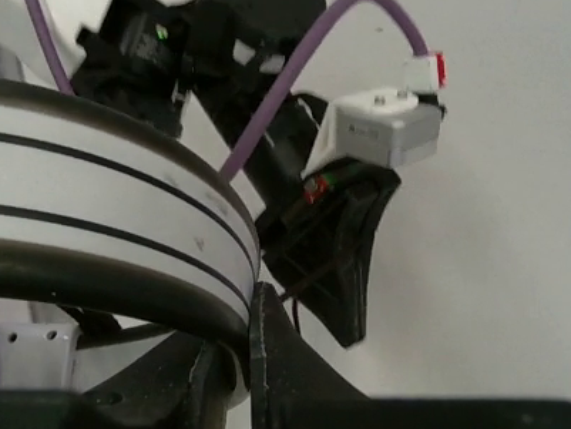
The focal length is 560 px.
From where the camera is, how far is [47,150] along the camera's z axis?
88 mm

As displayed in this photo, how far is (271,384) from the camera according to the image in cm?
8.2

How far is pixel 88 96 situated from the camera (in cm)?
33.8

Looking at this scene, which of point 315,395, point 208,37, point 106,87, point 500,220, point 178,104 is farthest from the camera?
point 500,220

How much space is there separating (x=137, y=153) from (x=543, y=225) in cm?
49.9

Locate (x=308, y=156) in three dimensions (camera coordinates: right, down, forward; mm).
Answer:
(13, -35, 340)

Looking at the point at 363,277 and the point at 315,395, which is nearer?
the point at 315,395

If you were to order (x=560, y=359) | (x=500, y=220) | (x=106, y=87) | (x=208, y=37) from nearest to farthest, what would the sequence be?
(x=208, y=37)
(x=106, y=87)
(x=560, y=359)
(x=500, y=220)

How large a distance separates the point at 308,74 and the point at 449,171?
0.198 metres

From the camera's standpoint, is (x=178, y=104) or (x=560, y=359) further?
(x=560, y=359)

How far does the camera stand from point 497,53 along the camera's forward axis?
2.055 feet

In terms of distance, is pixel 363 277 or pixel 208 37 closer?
pixel 208 37

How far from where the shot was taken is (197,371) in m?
0.094

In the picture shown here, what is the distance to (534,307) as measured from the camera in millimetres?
486

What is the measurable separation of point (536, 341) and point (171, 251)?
17.78 inches

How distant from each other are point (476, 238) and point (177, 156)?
46.2 cm

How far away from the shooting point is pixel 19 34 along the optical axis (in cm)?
32.4

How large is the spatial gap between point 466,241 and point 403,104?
0.935ft

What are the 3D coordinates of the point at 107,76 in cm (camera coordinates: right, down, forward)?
(-10.5, -8.1, 32.6)

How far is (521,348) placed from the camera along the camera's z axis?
0.470 meters

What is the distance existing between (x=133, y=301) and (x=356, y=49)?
0.611m

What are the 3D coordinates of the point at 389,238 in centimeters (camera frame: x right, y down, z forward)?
(9.8, 2.3, 53.4)

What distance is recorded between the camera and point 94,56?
320 millimetres
